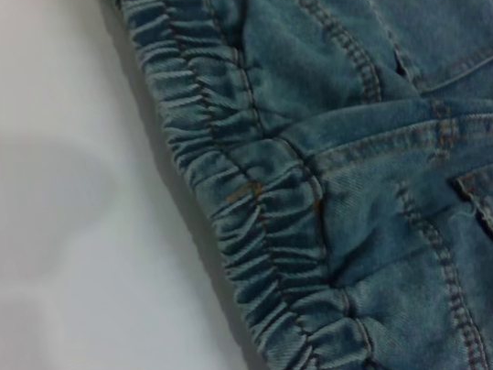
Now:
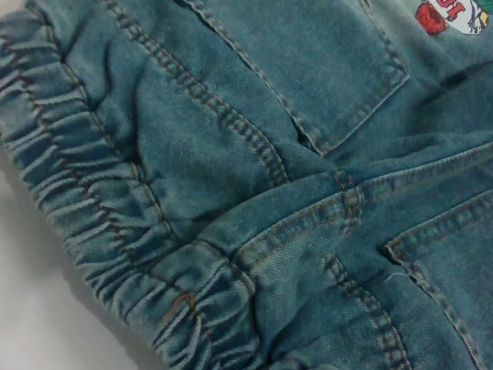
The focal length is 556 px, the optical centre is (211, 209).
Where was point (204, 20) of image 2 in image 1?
out of view
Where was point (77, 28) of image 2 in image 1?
out of view
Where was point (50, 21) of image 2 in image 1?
out of view
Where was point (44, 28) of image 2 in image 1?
out of view
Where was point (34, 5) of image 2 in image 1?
out of view
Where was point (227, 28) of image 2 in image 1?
out of view
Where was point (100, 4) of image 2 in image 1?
out of view
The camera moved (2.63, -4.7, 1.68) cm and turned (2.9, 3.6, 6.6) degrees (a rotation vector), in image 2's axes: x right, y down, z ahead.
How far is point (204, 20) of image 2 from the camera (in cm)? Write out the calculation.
Match in image 1: out of view, so can't triangulate
Depth: about 31.0 cm
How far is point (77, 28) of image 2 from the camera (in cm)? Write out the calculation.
Match in image 1: out of view, so can't triangulate
Depth: about 27.6 cm
